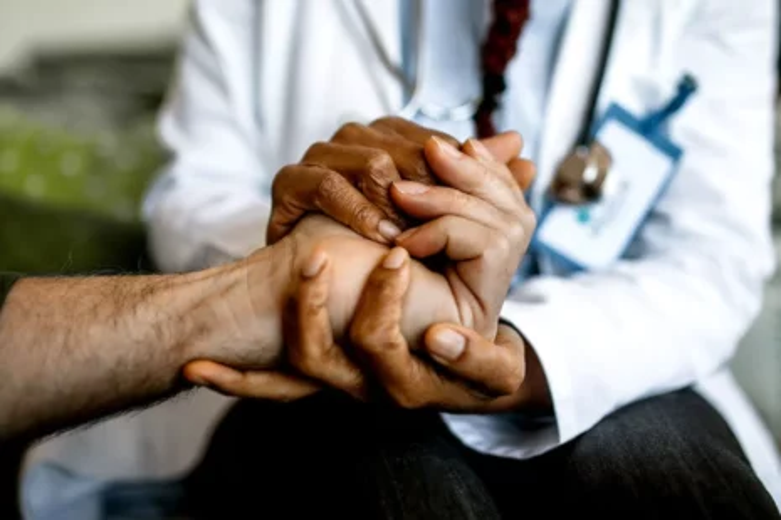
Q: What's the camera's distance to the badge clip in millimeters? Answer in a sentence.
A: From the viewpoint of this photo, the badge clip is 720 millimeters away.
Q: In this photo, does the stethoscope chest piece lie less than 330 millimeters from the point the shot was taken from? True or false?
A: false
Q: Give the depth of the id badge relative to the camera. [millimeters] Answer in a sentence.
A: The id badge appears at a camera distance of 732 millimeters.
Q: Depth to point (706, 84), please. [millimeters] Answer in a sentence.
A: Relative to the camera, point (706, 84) sits at a depth of 753 millimeters.
Q: What's the distance to point (654, 400) from the camera position in millimeters? Answer in a sentence.
A: Point (654, 400) lies at roughly 666 millimeters from the camera.
